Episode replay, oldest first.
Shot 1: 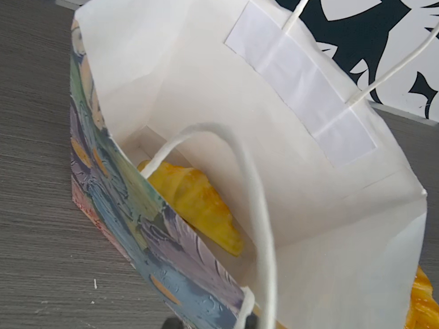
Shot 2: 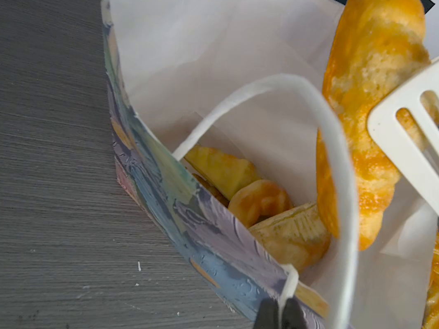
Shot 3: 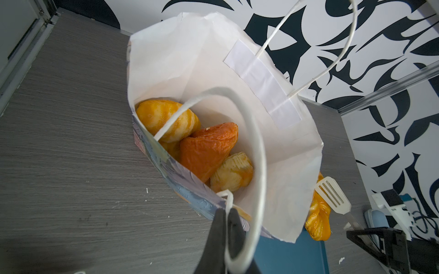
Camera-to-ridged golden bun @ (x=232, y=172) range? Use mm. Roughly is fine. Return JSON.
{"result_mm": 254}
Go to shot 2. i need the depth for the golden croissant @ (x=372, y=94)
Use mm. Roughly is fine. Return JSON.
{"result_mm": 106}
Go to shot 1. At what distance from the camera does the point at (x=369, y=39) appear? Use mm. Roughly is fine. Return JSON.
{"result_mm": 558}
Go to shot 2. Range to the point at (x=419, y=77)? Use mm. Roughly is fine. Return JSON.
{"result_mm": 97}
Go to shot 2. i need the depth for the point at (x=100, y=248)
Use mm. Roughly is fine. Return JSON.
{"result_mm": 348}
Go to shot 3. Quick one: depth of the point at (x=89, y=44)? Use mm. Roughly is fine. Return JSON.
{"result_mm": 378}
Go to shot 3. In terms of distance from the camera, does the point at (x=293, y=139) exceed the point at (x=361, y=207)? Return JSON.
{"result": false}
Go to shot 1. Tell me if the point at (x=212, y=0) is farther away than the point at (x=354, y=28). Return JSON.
{"result": false}
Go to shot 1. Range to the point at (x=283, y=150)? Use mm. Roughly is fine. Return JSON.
{"result_mm": 265}
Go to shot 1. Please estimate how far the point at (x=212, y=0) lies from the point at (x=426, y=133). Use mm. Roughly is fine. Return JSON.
{"result_mm": 700}
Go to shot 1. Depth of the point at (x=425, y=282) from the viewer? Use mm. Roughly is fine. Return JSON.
{"result_mm": 476}
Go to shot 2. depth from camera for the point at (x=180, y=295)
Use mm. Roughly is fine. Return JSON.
{"result_mm": 347}
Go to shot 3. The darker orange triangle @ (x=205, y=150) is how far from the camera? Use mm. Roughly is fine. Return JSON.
{"result_mm": 235}
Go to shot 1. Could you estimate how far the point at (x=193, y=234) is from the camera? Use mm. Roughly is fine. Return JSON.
{"result_mm": 135}
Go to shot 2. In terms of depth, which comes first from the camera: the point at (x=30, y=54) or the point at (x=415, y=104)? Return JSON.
{"result": "point at (x=415, y=104)"}
